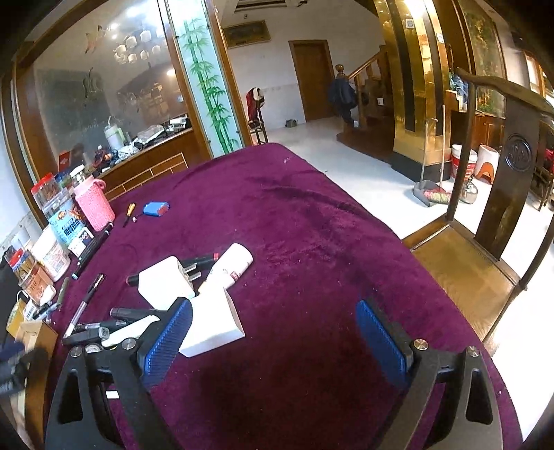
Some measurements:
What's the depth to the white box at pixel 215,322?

152 millimetres

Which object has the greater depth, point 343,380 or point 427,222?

point 427,222

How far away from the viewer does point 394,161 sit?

1807 millimetres

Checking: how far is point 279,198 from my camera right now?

331 millimetres

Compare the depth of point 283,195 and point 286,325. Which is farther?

point 283,195

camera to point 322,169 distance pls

2169 millimetres

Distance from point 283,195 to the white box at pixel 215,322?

234 millimetres

